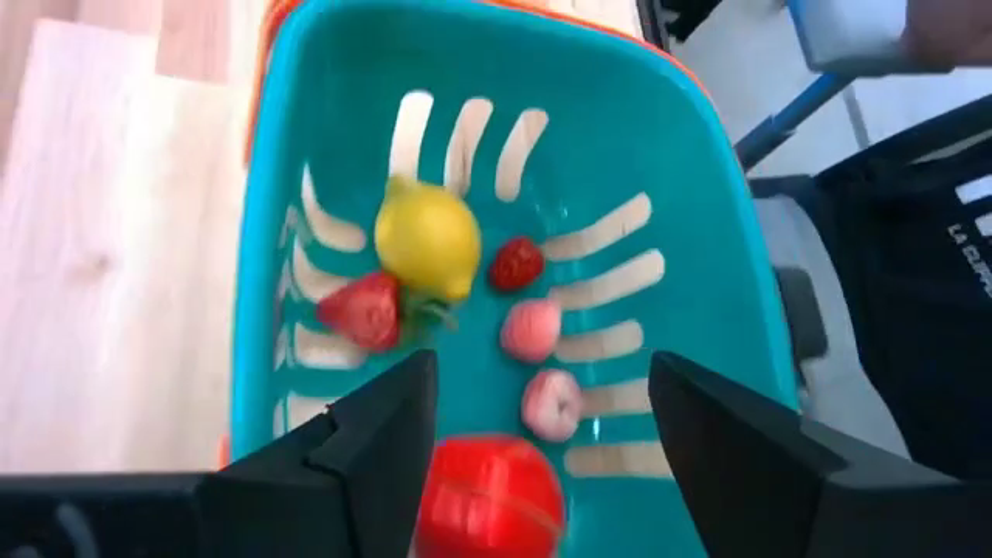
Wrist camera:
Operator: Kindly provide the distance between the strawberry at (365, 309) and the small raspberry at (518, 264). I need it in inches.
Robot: About 3.1in, straight-line.
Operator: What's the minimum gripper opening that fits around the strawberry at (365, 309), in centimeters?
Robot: 3.4cm or so.
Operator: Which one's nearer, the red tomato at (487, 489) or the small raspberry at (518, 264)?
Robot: Pretty sure it's the red tomato.
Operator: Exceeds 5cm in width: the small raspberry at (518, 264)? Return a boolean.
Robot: False
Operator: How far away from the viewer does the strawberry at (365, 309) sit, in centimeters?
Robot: 19.9cm from the camera.
